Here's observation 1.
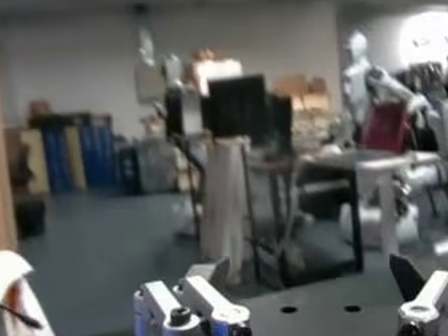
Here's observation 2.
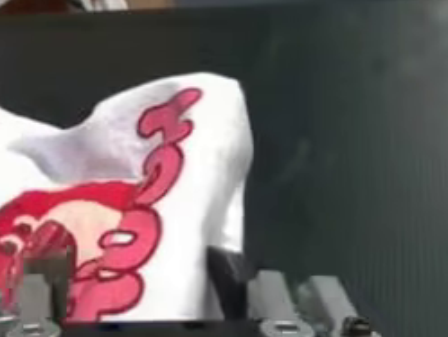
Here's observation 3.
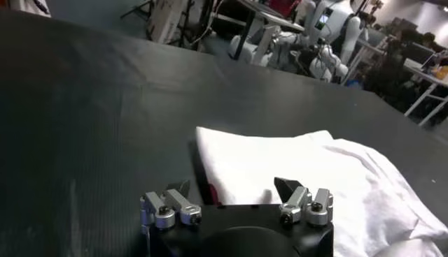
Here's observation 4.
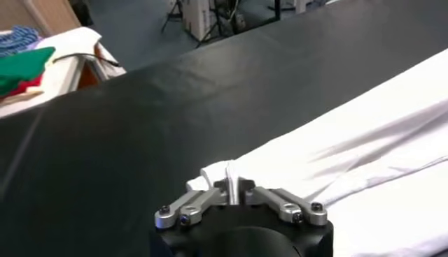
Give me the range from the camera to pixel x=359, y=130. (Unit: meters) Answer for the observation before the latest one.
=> Roughly 0.53 m.
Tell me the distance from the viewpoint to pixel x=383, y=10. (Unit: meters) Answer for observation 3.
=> Roughly 4.82 m.
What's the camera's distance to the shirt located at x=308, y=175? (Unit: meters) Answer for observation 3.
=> Roughly 0.29 m.
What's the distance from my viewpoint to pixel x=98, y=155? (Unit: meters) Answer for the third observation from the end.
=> Roughly 0.27 m.
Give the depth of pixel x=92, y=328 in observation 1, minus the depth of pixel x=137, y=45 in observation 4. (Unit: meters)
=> -0.44 m.
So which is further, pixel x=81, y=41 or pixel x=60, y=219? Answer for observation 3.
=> Pixel x=81, y=41.
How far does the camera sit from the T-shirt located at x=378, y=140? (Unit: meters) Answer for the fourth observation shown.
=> Roughly 0.27 m.
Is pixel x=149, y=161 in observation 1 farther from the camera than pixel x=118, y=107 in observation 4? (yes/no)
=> Yes.
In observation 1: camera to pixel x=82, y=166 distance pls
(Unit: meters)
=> Roughly 7.60 m.
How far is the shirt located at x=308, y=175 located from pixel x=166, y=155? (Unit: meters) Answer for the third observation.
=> Roughly 0.18 m.
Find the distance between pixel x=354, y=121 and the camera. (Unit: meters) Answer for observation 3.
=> Roughly 0.56 m.
